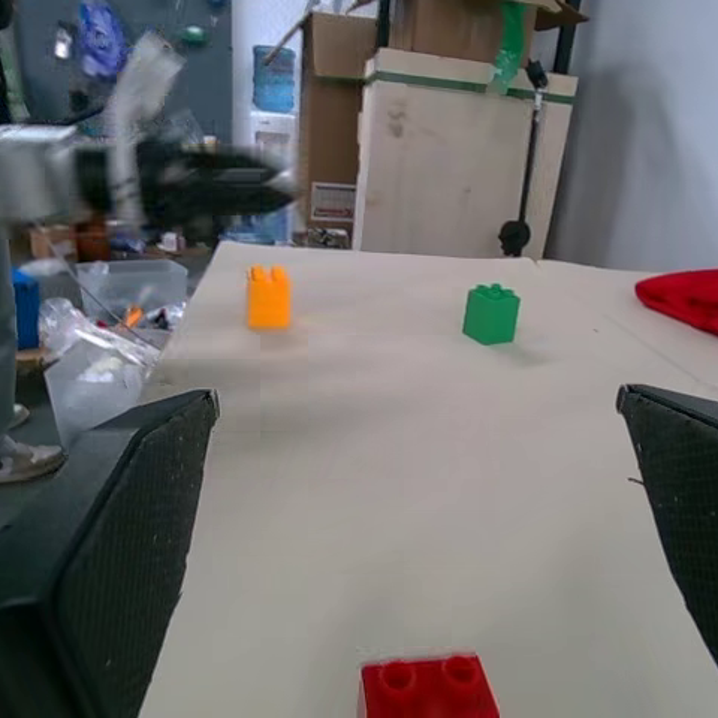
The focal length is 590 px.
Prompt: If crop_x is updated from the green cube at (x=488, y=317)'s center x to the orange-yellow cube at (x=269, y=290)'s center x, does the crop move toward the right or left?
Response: left

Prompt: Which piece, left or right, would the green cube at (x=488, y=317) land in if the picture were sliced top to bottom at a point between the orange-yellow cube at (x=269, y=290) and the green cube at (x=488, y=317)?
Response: right

